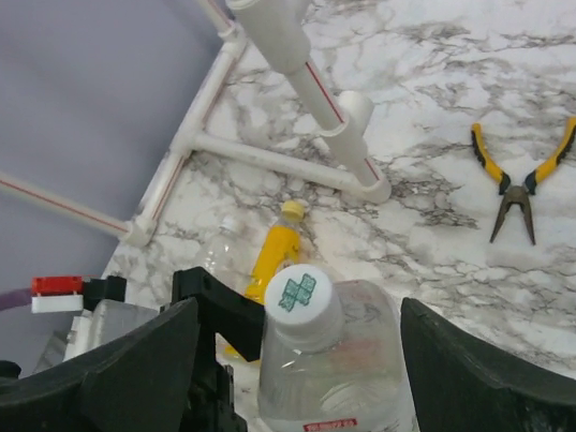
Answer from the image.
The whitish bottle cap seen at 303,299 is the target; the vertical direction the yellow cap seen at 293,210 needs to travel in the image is down.
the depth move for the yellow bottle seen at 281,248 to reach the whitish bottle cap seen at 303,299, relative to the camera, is closer
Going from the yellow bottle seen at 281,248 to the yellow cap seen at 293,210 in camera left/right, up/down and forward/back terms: 1.3 cm to the right, 5.0 cm up and 3.6 cm forward.
